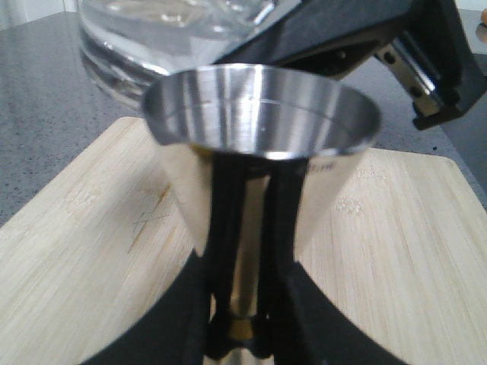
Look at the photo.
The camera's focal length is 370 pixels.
Q1. To line the tool tip up with the jigger at 262,142, do you move up or down in the image?
A1. up

Q2. teleop check: sideways distance from claw to the jigger at 262,142?
A2. right: 0.006 m

